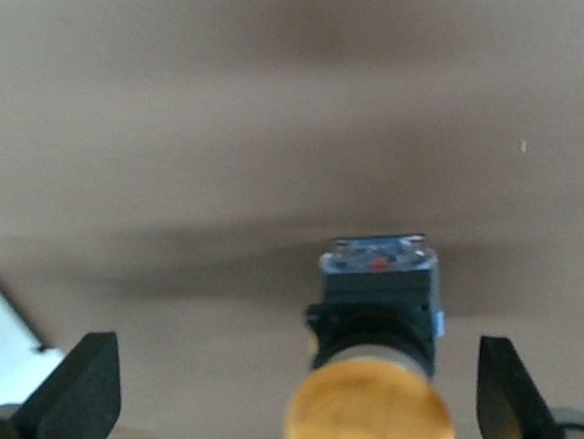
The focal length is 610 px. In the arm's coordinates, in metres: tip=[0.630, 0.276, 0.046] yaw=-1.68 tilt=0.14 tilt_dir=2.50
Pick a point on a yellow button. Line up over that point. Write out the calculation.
Yellow button: at (366, 423)
Where the gripper would land: (304, 352)
Error right in the picture ≈ 0.018 m
Error up in the picture ≈ 0.003 m
Picture right, in the arm's axes = (cos(yaw), sin(yaw)) = (cos(-1.68), sin(-1.68)) = (-0.109, -0.994)
Picture up, in the arm's axes = (-sin(yaw), cos(yaw)) = (0.994, -0.109)
Move = error right × picture right + error up × picture up = 0.018 × (-0.109, -0.994) + 0.003 × (0.994, -0.109) = (0.001, -0.018) m
Goal = tip + move = (0.630, 0.276) + (0.001, -0.018) = (0.631, 0.258) m
Distance to move = √(0.001² + (-0.018)²) = 0.018 m
Lined up already (within 0.02 m)? 0.018 < 0.02, so yes
